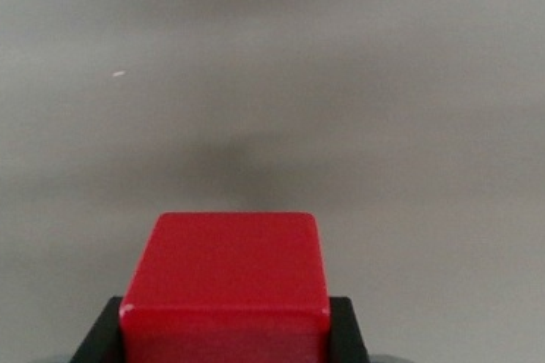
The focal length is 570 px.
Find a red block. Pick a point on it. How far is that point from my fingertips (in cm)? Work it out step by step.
Where the fingertips would meet: at (228, 326), depth ≈ 16.4 cm
Red block: at (224, 313), depth ≈ 12.9 cm
Forward = object depth − fingertip depth = 12.9 − 16.4 = -3.5 cm
Right of the fingertips ≈ 0.1 cm
Down from the fingertips ≈ -1.6 cm
Distance = √(forward² + right² + down²) = √((-3.5)² + 0.1² + (-1.6)²) = 3.8 cm
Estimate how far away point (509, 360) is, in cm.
33.1
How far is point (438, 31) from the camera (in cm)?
26.1
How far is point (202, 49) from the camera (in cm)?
26.0
